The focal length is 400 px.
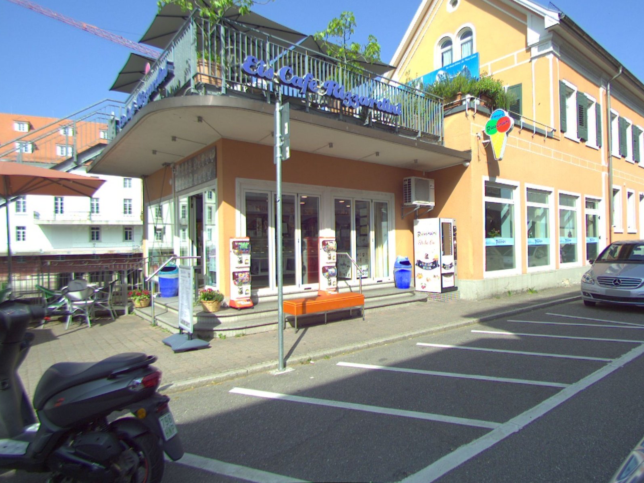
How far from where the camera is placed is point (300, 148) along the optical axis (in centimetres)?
848

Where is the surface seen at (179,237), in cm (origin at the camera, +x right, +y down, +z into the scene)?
(-338, -10, 968)

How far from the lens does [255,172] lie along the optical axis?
782 centimetres

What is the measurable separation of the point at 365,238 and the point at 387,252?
2.63ft

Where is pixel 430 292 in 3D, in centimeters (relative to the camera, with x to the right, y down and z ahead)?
(277, 126, 1009)

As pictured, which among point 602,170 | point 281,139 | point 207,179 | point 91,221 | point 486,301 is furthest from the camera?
point 91,221

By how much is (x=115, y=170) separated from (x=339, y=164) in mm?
6435

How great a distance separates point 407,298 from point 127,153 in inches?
282

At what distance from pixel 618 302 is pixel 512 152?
4645 millimetres

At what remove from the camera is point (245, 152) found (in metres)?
7.73

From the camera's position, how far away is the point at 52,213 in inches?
1991

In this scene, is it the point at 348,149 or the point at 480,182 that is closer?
the point at 348,149

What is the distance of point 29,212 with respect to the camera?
49.7 metres

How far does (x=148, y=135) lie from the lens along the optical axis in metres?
7.66

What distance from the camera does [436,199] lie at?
1092cm

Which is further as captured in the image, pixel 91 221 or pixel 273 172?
pixel 91 221

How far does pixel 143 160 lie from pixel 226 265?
4.15 meters

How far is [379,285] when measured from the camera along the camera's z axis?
983cm

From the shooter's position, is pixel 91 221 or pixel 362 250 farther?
pixel 91 221

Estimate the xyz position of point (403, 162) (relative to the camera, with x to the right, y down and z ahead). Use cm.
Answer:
(209, -195, 1012)

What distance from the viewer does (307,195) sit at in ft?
28.1

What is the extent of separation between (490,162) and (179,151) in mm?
7776

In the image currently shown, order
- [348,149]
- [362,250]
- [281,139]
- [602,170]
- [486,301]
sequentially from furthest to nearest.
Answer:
1. [602,170]
2. [362,250]
3. [486,301]
4. [348,149]
5. [281,139]
